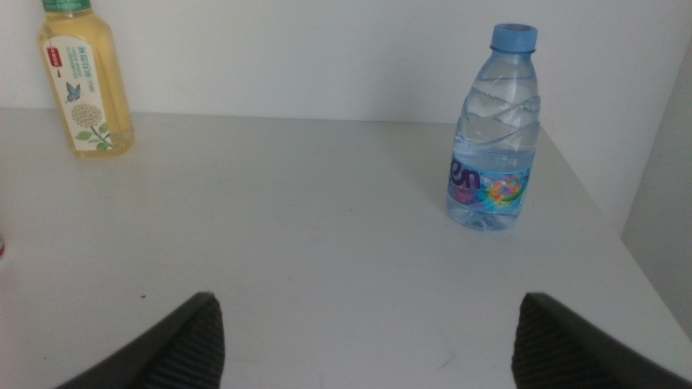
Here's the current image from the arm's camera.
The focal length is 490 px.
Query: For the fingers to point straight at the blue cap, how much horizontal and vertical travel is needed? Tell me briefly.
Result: Needs 11.2 centimeters right and 5.5 centimeters up to point at the blue cap.
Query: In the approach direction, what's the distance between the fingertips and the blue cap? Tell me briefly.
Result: 26.4 centimeters.
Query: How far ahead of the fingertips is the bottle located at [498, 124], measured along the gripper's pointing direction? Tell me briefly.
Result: 27.6 centimeters or so.
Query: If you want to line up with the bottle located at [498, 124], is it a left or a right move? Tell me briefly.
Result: Hmm, right.
